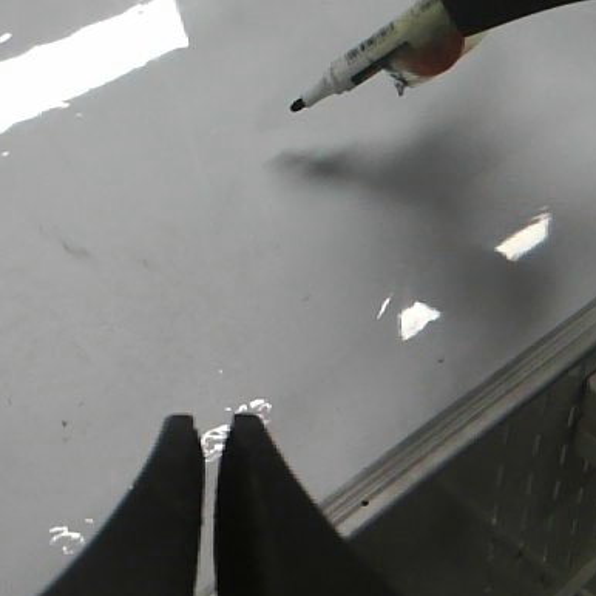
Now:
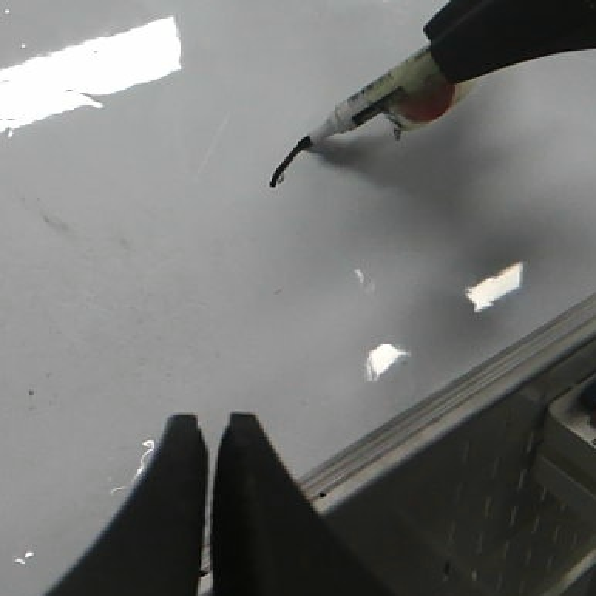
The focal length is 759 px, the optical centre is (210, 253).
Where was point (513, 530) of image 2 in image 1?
[557, 503]
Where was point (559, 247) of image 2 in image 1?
[592, 226]
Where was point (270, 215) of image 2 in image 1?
[291, 219]
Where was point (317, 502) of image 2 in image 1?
[360, 512]
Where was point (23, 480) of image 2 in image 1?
[64, 514]
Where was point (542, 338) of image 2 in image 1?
[580, 323]
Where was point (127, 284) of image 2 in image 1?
[152, 305]
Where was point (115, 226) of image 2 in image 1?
[135, 246]
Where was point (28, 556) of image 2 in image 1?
hidden
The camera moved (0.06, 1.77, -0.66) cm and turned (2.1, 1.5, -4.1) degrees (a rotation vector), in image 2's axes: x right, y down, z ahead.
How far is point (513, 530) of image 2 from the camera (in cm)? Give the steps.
Match in image 1: (557, 503)
Lens distortion: small
With the camera's turn undone = (557, 503) rotated by (-2.1, -1.5, 4.1) degrees = (518, 555)
Parallax in y = 555 - 530 = 25 px
Pixels from centre = 555 - 253 = 302 px
Depth = (focal length * move down - pixels from centre * move ahead) / parallax = (759 * 1.77 - 302 * (-0.66)) / 25 = (1343.43 - (-199.32)) / 25 = 1542.75 / 25 = 61.7 cm
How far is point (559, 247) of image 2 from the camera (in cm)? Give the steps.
Match in image 1: (592, 226)
Lens distortion: small
With the camera's turn undone = (592, 226) rotated by (-2.1, -1.5, 4.1) degrees = (567, 280)
Parallax in y = 280 - 247 = 33 px
Pixels from centre = 280 - 253 = 27 px
Depth = (focal length * move down - pixels from centre * move ahead) / parallax = (759 * 1.77 - 27 * (-0.66)) / 33 = (1343.43 - (-17.82)) / 33 = 1361.25 / 33 = 41.2 cm
